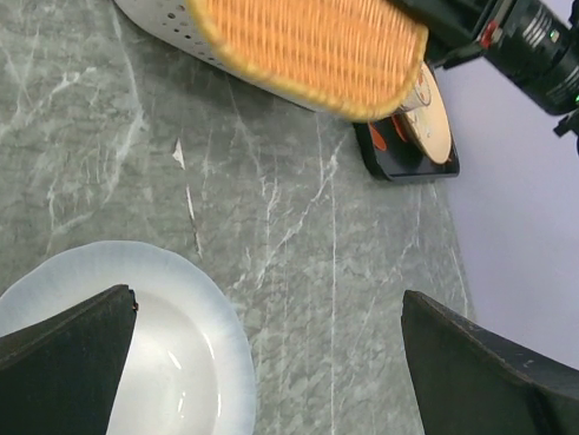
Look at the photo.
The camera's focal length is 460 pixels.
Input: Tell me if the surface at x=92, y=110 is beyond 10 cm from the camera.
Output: Yes.
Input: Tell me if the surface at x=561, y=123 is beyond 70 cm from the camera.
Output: No.
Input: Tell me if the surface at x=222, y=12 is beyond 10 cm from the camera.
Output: Yes.
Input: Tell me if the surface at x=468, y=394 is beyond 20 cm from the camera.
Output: No.
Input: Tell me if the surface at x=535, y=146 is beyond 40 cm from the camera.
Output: Yes.
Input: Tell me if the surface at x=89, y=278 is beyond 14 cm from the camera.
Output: Yes.
